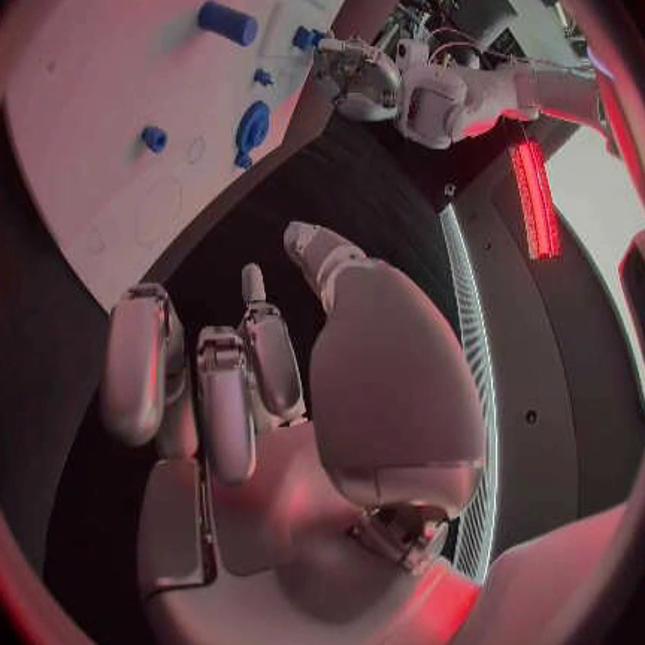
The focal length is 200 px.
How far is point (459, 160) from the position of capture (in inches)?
80.88

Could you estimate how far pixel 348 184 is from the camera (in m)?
1.365

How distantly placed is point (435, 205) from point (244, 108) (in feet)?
10.757

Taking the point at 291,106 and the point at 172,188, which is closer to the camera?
the point at 172,188

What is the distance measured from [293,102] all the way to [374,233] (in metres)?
1.174

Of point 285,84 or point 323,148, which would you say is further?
point 323,148

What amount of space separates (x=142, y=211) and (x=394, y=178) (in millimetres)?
2398

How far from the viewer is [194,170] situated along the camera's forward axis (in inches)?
6.60

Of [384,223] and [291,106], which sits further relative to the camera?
[384,223]

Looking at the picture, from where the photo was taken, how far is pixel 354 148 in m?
1.632

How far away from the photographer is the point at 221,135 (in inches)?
6.75

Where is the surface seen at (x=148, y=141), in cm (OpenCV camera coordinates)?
(-10.5, -8.7, 7.3)

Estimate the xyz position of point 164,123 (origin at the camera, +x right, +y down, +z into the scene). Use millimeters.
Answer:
(-119, -121, 93)

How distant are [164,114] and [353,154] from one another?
1883 millimetres

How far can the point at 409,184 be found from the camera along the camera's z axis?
2198mm

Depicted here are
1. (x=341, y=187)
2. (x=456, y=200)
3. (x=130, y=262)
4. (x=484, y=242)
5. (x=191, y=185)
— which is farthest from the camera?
(x=456, y=200)

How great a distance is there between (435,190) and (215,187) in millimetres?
3208

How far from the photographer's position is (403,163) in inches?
93.52

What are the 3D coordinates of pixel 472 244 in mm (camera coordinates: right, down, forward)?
(1698, -673, 1851)

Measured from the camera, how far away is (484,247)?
5.508ft

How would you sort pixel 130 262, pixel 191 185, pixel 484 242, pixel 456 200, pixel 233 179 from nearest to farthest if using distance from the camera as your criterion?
pixel 130 262
pixel 191 185
pixel 233 179
pixel 484 242
pixel 456 200

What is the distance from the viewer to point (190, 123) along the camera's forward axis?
0.118 meters

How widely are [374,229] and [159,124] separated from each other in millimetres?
1437
